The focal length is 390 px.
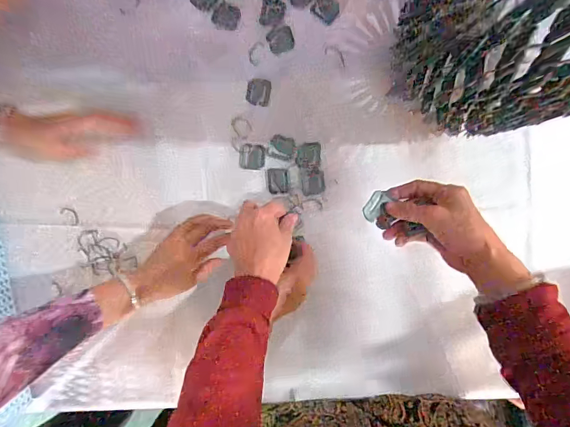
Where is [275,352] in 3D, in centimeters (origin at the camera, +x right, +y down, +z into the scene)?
(-1.4, 22.0, 61.3)

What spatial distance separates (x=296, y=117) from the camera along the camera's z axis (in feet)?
1.929

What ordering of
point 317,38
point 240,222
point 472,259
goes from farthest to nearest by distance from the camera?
point 317,38 → point 240,222 → point 472,259

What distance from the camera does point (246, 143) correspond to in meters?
0.600

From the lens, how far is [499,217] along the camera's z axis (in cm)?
58.4

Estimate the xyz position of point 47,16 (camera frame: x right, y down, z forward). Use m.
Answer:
(-0.317, -0.263, 0.525)

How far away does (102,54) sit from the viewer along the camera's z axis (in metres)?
0.571

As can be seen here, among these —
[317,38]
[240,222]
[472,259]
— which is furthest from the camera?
[317,38]

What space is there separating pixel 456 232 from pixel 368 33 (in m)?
0.354

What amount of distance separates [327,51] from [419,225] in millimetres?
320

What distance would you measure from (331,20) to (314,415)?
0.573m

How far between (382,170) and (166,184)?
1.085 feet

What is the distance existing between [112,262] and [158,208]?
11.6 centimetres

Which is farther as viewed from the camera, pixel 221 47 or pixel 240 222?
pixel 221 47

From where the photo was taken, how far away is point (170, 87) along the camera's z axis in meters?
0.579

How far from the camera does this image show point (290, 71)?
584 mm

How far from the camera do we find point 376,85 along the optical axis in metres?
0.577

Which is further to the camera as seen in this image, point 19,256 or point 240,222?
point 19,256

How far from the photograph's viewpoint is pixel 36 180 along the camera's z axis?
0.579 metres

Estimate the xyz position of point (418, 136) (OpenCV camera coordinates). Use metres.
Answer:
(0.203, -0.118, 0.588)

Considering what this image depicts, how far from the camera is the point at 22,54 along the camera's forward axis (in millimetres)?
520

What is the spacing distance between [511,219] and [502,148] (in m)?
0.109

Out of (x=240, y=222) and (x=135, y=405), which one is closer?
(x=240, y=222)
